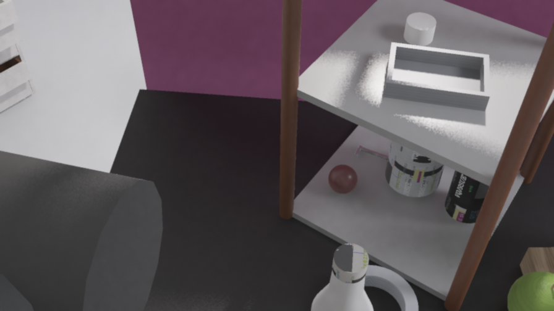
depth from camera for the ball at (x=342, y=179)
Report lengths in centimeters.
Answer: 86.0 centimetres.
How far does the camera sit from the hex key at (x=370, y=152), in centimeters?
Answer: 93.5 centimetres.
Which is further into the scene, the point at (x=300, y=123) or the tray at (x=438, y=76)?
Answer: The point at (x=300, y=123).
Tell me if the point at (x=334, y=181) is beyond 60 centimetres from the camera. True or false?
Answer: True.
